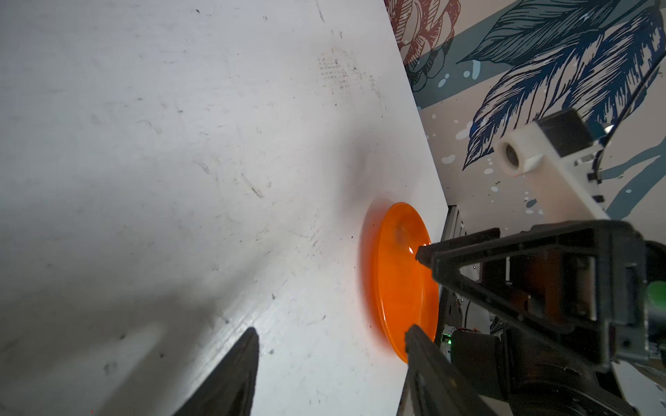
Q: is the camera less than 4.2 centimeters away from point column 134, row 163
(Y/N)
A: N
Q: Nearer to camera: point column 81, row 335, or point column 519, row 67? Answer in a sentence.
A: Comparing point column 81, row 335 with point column 519, row 67, the nearer to the camera is point column 81, row 335.
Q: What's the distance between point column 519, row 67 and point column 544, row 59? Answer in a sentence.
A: The estimated distance from point column 544, row 59 to point column 519, row 67 is 3.0 centimeters.
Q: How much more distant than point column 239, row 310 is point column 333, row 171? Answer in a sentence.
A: The difference in camera distance, point column 333, row 171 minus point column 239, row 310, is 8.1 centimeters.
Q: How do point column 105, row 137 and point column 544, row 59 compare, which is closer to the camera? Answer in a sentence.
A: Comparing point column 105, row 137 and point column 544, row 59, the smaller distance from the camera belongs to point column 105, row 137.
